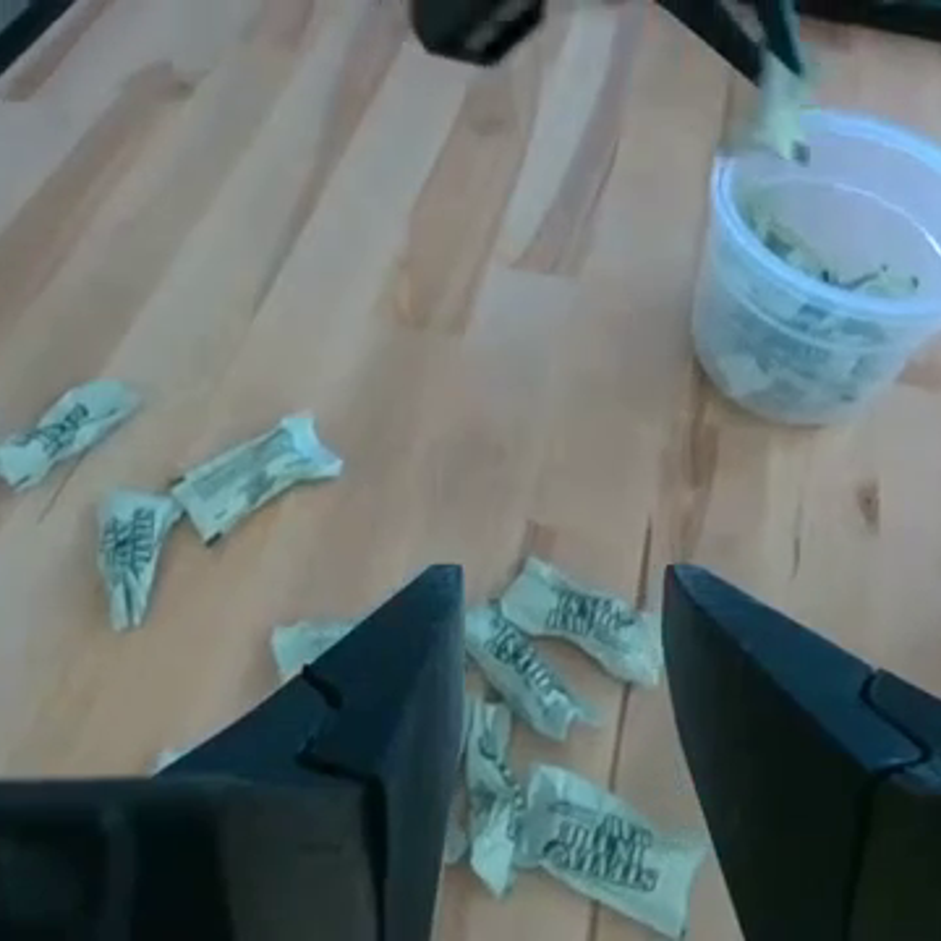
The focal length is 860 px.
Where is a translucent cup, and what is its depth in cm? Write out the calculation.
Pixel: (806, 343)
Opposite edges: (702, 365), (936, 149)
Span in pixels = sqrt((936 - 702)^2 + (365 - 149)^2) = 318 px
Real span: about 11.8 cm
Depth = focal length * real span / span in pixels = 860 * 11.8 / 318 = 31.9 cm
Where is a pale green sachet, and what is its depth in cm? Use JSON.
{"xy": [79, 419], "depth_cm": 31.4}
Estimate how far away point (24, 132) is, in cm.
41.1
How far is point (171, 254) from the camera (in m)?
0.37
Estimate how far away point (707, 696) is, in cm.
8.7
